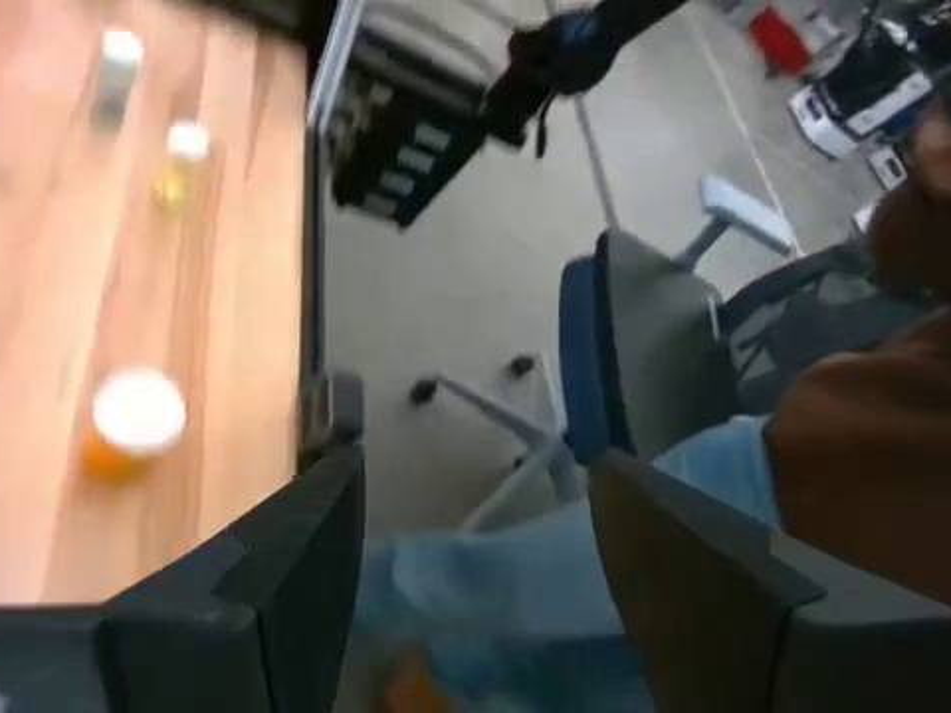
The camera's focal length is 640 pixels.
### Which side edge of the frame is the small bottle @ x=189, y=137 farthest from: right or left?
right

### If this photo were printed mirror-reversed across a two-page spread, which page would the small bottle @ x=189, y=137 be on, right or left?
right

